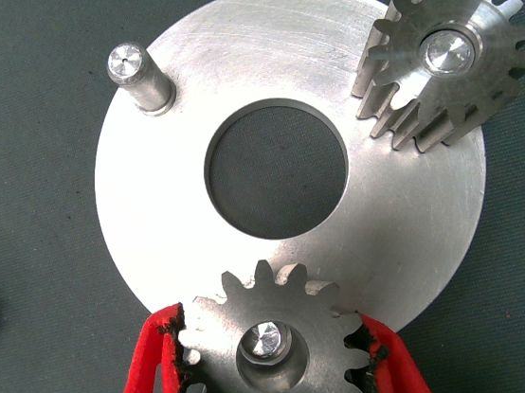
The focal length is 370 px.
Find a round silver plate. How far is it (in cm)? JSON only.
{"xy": [393, 241], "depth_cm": 11.8}
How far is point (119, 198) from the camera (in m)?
0.132
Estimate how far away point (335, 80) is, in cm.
12.2
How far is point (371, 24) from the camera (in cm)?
11.9
